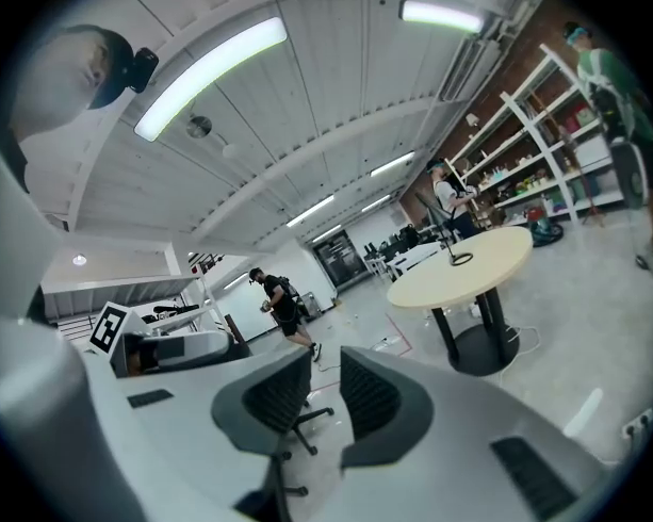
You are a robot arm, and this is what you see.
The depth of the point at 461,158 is 98.1 inches.
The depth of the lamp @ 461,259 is 30.6 inches.
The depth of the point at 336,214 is 184.3 inches.
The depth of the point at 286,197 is 119.5 inches.
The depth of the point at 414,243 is 133.2 inches.
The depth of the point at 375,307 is 116.9 inches.
